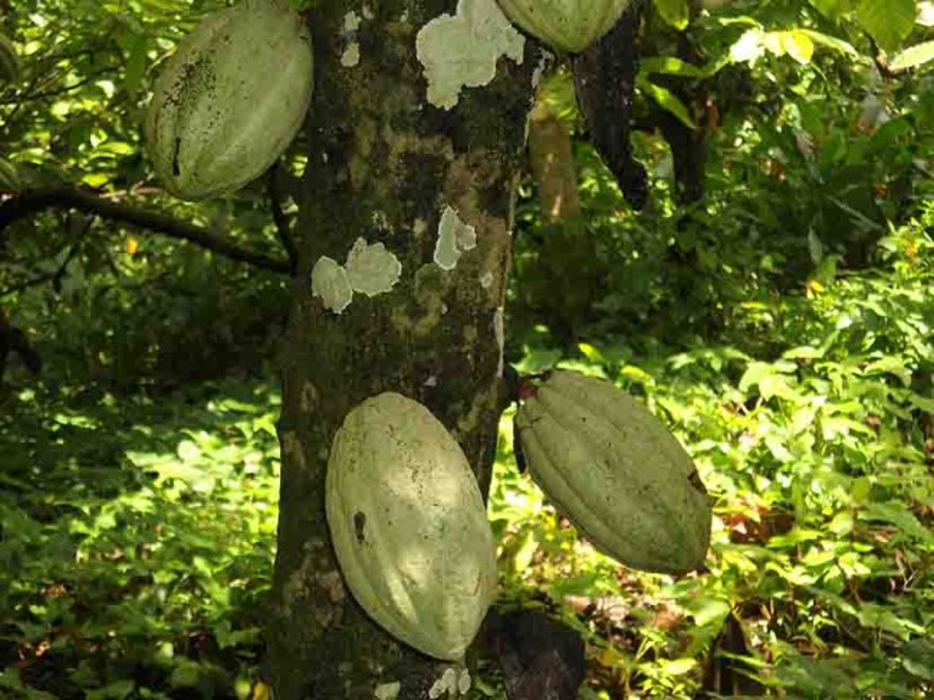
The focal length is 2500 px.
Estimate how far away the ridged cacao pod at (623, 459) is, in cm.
174.2
